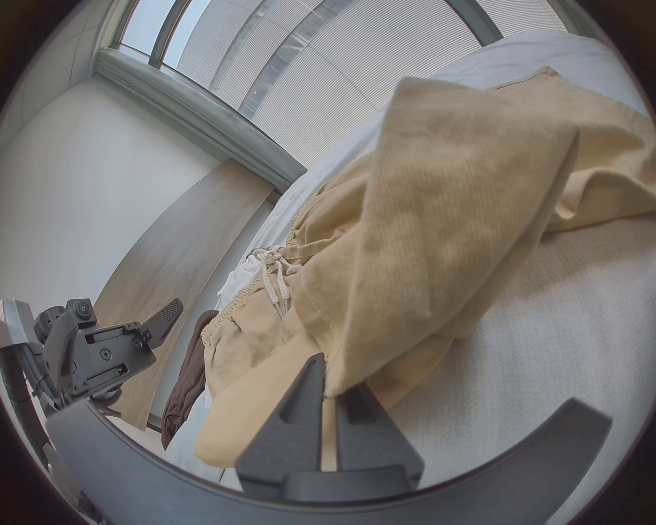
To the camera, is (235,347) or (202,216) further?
(202,216)

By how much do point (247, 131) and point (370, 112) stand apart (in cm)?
72.6

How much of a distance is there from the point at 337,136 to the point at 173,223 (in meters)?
1.016

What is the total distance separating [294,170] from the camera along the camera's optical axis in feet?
3.474

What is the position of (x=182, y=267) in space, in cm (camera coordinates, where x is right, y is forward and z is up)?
(-65.3, 66.6, -1.8)

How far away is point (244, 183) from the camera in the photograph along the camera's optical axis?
3.429 ft

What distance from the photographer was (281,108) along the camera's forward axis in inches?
33.77

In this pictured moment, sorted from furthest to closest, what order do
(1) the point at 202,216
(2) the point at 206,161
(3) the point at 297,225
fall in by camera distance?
1. (2) the point at 206,161
2. (1) the point at 202,216
3. (3) the point at 297,225

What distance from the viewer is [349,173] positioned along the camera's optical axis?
0.249 m

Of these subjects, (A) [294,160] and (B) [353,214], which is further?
(A) [294,160]

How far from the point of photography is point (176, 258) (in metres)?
0.658

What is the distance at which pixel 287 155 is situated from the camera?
3.308 ft

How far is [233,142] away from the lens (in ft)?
2.960

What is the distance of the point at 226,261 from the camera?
838mm

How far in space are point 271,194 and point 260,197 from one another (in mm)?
130

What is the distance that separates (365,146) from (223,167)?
106.0 cm

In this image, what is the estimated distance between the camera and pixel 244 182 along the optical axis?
104.6 cm

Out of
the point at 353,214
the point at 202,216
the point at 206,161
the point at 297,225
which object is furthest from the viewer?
the point at 206,161

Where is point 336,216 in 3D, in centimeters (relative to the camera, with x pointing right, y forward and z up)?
(0.9, 16.3, 4.4)

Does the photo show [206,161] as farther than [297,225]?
Yes

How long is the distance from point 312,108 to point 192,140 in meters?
0.873

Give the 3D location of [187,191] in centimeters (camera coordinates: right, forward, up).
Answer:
(-78.2, 79.0, 40.1)

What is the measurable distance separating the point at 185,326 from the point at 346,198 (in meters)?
0.831
